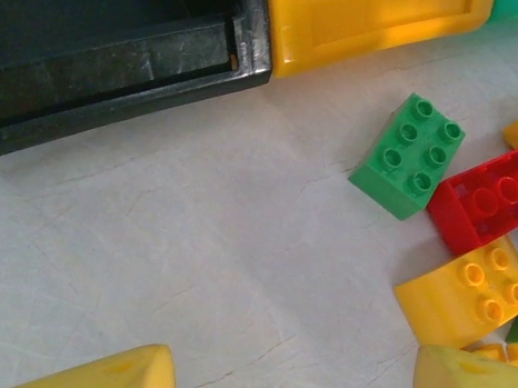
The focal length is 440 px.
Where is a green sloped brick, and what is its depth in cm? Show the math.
Position in the image: (405, 165)
Opposite edges: (379, 204), (441, 113)
Size in the image = √((441 − 379)² + (204 − 113)²) = 110 px
True size ≈ 5.1 cm
Depth = focal length × true size ÷ size in the image = 440 × 5.1 ÷ 110 = 20.4 cm
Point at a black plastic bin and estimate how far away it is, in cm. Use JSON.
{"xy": [126, 50], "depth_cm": 14.2}
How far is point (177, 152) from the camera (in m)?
0.18
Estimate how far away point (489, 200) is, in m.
0.19
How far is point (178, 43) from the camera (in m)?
0.15
